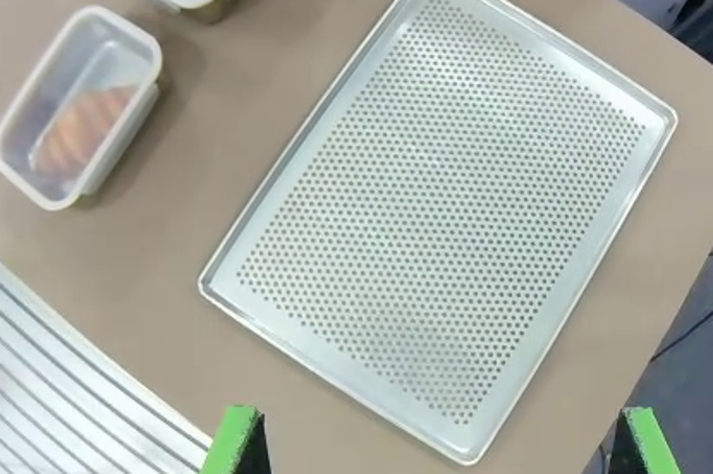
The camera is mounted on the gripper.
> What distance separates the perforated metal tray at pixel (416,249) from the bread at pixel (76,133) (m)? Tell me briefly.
approx 0.354 m
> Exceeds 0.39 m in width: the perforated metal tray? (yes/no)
No.
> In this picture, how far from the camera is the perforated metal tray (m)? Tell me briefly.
0.578 m, roughly.
